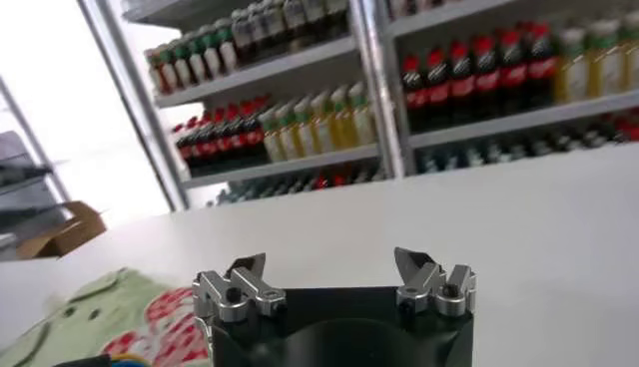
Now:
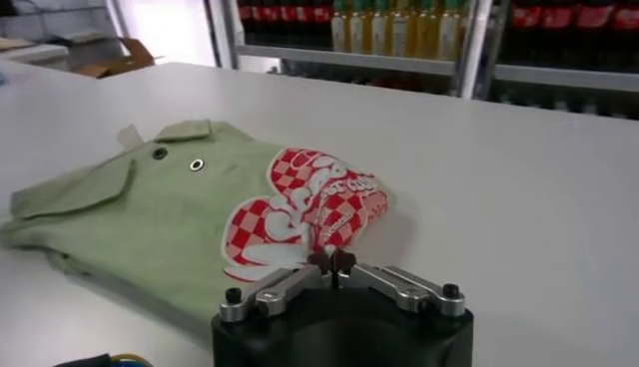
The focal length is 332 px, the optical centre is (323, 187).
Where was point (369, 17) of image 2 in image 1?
[295, 128]
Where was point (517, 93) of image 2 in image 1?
[435, 151]
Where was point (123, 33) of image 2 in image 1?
[63, 198]
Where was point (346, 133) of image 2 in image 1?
[308, 239]
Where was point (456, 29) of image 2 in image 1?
[368, 119]
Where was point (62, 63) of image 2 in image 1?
[8, 249]
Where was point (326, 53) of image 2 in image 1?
[266, 166]
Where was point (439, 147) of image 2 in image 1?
[386, 228]
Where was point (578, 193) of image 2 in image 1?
[498, 233]
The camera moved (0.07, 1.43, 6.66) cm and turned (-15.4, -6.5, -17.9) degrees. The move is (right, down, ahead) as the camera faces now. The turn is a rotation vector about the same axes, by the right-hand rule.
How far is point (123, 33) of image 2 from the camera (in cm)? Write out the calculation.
In image 1: (63, 198)
Lens distortion: small
With the camera's turn undone = (63, 198) rotated by (15.4, 6.5, 17.9) degrees = (128, 37)
Parallax in x = 128 - 123 = 5 px, too small to triangulate
Depth: about 274.8 cm
